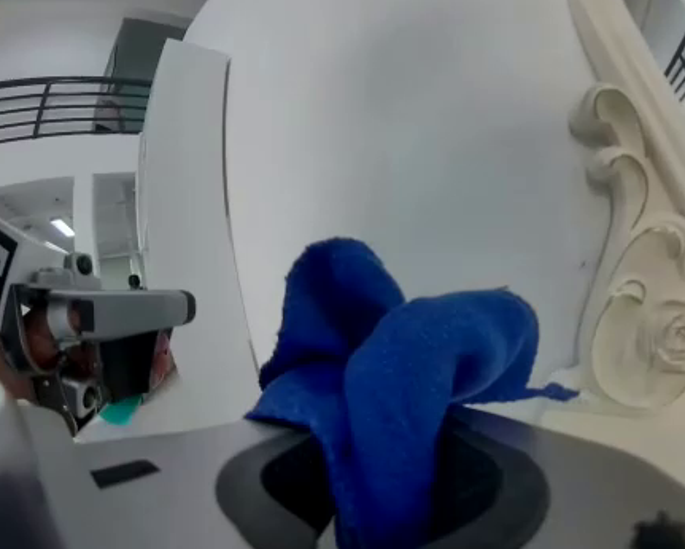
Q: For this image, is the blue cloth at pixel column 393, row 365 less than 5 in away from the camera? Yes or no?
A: Yes.
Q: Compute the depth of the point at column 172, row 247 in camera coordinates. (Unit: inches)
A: 25.6 in.
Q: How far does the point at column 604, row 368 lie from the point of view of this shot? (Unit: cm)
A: 13.1 cm.
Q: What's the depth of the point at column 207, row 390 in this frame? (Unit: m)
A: 0.691 m.
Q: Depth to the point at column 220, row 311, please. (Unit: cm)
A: 74.5 cm.
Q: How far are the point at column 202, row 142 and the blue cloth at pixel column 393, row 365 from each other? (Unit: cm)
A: 91.0 cm.
